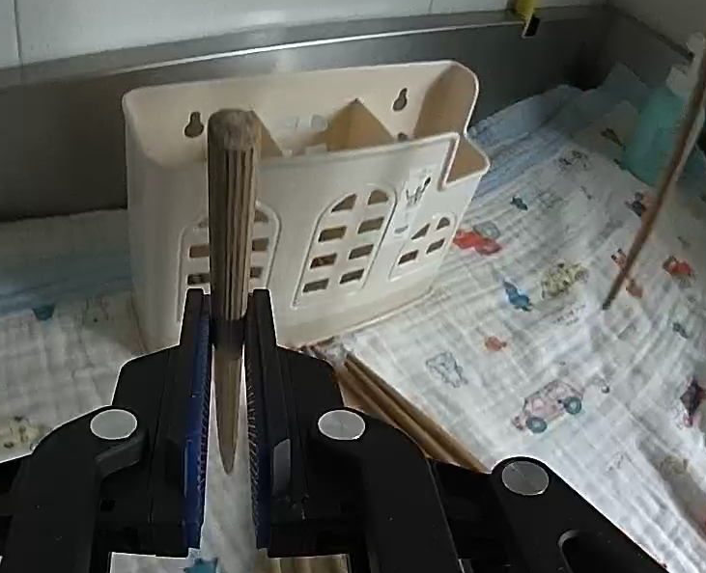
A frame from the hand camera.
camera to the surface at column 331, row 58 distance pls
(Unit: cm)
I'd say 40.2cm.
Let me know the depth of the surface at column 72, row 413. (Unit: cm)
Maybe 28.0cm.
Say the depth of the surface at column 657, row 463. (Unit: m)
Maybe 0.338m.
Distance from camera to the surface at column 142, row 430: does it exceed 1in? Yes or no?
Yes
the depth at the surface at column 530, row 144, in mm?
The depth is 566mm.
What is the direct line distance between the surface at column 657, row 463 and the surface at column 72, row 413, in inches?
Around 13.7in, point to point.
